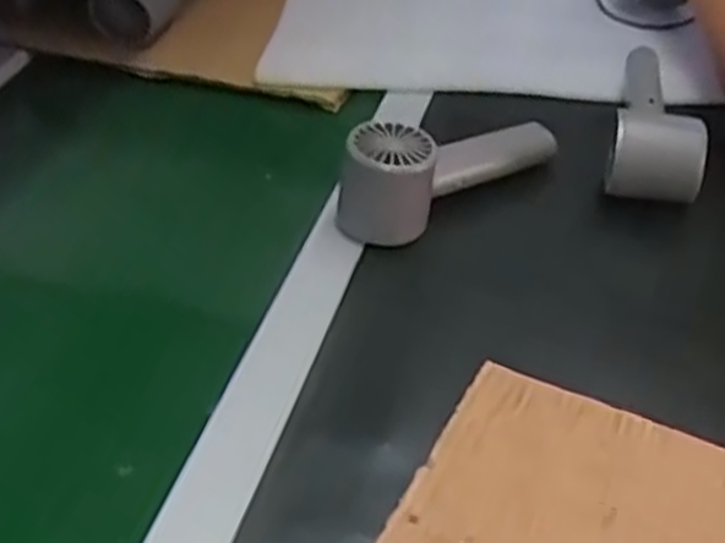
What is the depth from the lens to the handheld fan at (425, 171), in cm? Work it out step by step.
Edge pixels: (344, 150), (556, 152)
True size across the line of sight ≈ 13.8 cm
Size in pixels = √((556 − 344)² + (152 − 150)²) = 212 px
Focal length ≈ 910 px
Depth = focal length × true size ÷ size in pixels = 910 × 13.8 ÷ 212 = 59.2 cm
